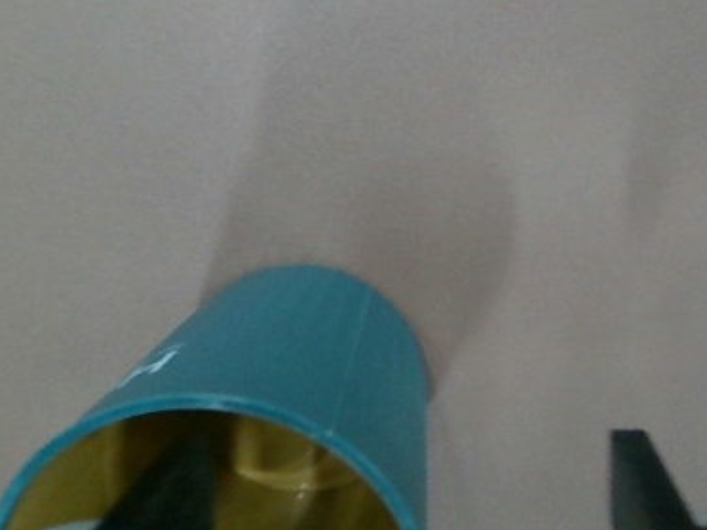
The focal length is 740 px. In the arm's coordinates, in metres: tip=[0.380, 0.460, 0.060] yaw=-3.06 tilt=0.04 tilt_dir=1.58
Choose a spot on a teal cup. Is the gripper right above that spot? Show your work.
Teal cup: at (255, 464)
Where the gripper would land: (410, 449)
Gap right in the picture ~ -0.051 m
Gap up in the picture ~ -0.036 m
Picture right, in the arm's axes = (cos(yaw), sin(yaw)) = (cos(-3.06), sin(-3.06)) = (-0.997, -0.082)
Picture up, in the arm's axes = (-sin(yaw), cos(yaw)) = (0.082, -0.997)
Move = gap right * picture right + gap up * picture up = -0.051 * (-0.997, -0.082) + (-0.036) * (0.082, -0.997) = (0.048, 0.040) m
Target = tip + move = (0.380, 0.460) + (0.048, 0.040) = (0.428, 0.500) m
Length of the move = sqrt(0.048**2 + 0.040**2) = 0.062 m
Lined up (within 0.02 m)? 0.062 >= 0.02, so no
